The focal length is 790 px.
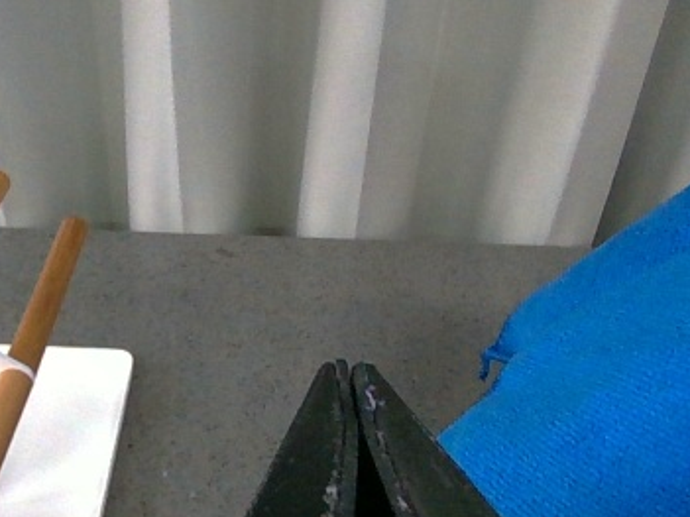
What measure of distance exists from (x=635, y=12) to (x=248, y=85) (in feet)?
0.923

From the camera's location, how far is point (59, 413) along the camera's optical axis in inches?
17.69

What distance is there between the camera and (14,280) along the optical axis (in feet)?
1.863

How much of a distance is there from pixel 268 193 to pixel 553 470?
0.479m

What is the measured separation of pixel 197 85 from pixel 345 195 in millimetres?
149

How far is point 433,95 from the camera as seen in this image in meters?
0.614

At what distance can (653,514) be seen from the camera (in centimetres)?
20.8

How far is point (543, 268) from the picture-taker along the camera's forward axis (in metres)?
0.652

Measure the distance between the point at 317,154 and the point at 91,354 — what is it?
0.236 m

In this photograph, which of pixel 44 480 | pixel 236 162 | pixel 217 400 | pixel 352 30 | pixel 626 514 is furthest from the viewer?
pixel 236 162

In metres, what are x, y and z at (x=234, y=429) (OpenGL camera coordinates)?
(-0.065, -0.101, -0.463)

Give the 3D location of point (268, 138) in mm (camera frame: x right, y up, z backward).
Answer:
(-63, 97, -632)

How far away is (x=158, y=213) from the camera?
63.3 cm

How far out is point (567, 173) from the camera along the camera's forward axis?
0.643m

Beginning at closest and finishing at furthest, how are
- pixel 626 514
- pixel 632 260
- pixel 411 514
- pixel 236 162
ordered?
pixel 411 514 < pixel 626 514 < pixel 632 260 < pixel 236 162

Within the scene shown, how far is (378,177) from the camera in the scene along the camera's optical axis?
2.083 ft

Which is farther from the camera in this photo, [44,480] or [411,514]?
[44,480]

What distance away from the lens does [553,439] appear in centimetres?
21.8

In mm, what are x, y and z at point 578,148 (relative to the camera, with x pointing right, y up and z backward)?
(181, 87, -632)

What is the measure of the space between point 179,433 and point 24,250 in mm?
241

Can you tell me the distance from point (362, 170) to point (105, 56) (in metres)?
0.219

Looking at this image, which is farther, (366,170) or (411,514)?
(366,170)

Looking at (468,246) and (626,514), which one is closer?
(626,514)
